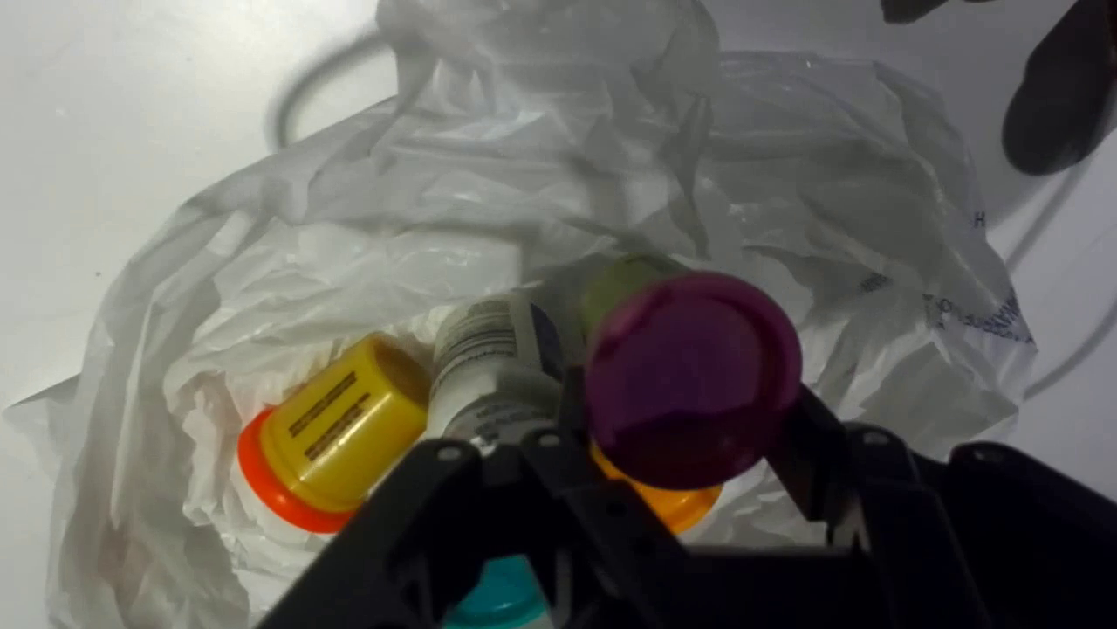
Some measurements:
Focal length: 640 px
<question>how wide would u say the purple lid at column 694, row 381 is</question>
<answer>Approximately 5.0 cm.</answer>
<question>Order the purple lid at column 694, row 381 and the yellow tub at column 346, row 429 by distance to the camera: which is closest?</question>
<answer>I'd say the purple lid.</answer>
